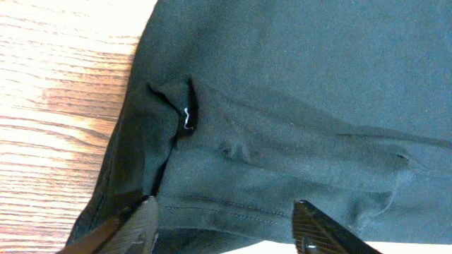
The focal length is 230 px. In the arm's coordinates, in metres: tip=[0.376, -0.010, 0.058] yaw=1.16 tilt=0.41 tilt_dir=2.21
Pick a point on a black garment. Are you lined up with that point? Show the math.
Black garment: pixel (309, 80)
Going straight down, the gripper lands at: (206, 170)
Gap right in the image ≈ 0.077 m
Gap up in the image ≈ 0.062 m
Image right, in the arm's axes = (cos(yaw), sin(yaw)) = (cos(1.16), sin(1.16)) = (0.399, 0.917)
Image up, in the arm's axes = (-sin(yaw), cos(yaw)) = (-0.917, 0.399)
Move = gap right × image right + gap up × image up = 0.077 × (0.399, 0.917) + 0.062 × (-0.917, 0.399) = (-0.026, 0.095) m
Target = tip + move = (0.376, -0.010) + (-0.026, 0.095) = (0.350, 0.085) m
Distance to move = √((-0.026)² + 0.095²) = 0.098 m
Lined up (within 0.02 m)? 0.098 ≥ 0.02, so no
